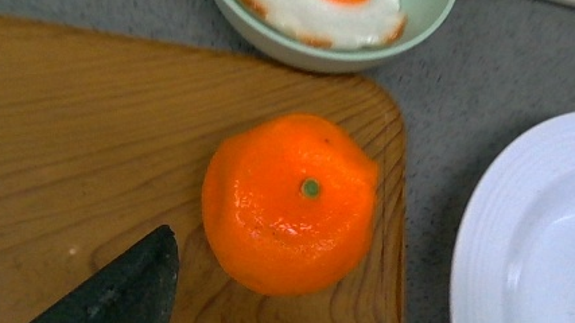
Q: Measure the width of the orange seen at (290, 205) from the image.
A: Somewhere near 2.7 inches.
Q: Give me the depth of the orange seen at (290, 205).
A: The depth is 7.7 inches.
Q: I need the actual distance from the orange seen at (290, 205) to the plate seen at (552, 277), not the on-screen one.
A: Just about 6.6 inches.
